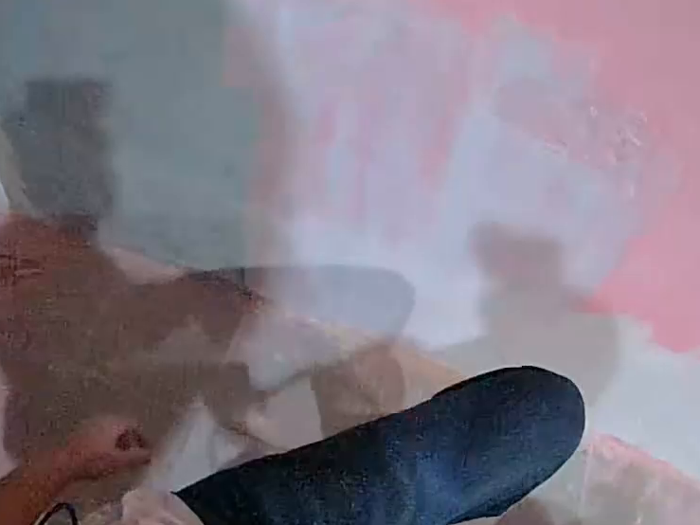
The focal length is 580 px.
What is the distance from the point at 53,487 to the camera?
3.601 feet

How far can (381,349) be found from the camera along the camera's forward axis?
129.4 centimetres

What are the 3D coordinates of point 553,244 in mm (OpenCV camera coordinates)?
(354, -42, 970)

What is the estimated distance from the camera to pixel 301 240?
115.4 cm

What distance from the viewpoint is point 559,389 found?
62.5 centimetres

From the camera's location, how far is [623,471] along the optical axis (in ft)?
4.333

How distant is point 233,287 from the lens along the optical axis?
4.138 ft

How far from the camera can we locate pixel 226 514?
19.43 inches

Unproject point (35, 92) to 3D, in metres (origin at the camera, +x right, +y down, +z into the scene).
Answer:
(-0.575, -0.355, 0.969)

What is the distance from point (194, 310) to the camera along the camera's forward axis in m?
1.249

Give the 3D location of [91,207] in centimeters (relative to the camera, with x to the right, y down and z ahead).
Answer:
(-57.1, -13.8, 121.7)

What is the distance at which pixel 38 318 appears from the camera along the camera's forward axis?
3.859 ft

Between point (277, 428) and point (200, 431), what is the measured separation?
0.547ft
